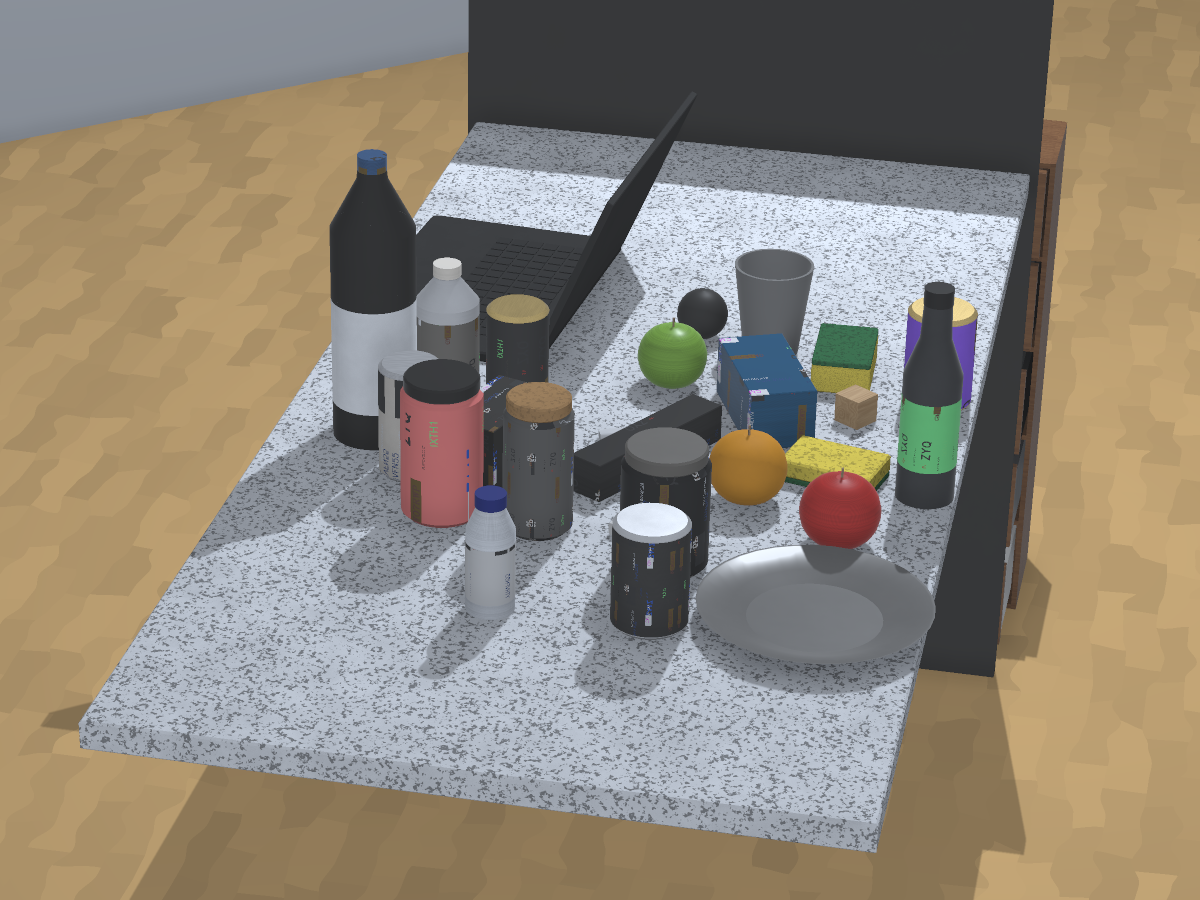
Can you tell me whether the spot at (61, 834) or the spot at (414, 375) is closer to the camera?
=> spot at (414, 375)
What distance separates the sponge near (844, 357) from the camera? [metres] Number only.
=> 3.50
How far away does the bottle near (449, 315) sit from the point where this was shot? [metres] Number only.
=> 3.43
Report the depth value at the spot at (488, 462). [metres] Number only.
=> 3.26
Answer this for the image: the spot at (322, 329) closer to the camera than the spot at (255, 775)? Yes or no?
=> no
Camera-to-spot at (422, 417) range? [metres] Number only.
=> 3.16
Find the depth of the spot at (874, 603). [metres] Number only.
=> 3.09
